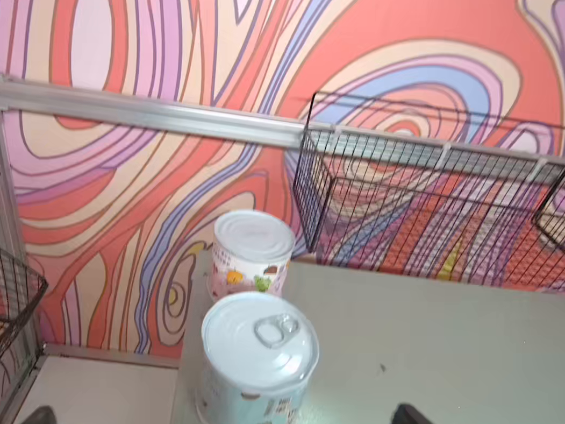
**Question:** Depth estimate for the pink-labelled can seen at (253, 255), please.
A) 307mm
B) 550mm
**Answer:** A

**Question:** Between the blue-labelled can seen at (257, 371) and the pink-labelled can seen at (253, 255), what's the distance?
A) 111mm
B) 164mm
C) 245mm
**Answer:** A

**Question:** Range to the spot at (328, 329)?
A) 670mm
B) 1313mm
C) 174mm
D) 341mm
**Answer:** D

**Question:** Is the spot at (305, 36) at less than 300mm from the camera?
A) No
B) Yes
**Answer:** A

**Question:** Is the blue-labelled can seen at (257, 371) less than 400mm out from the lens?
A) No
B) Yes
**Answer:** B

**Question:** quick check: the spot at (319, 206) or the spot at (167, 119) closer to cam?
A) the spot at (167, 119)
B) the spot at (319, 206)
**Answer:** A

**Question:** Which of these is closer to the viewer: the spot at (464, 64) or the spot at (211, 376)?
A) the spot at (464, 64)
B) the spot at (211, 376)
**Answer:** B

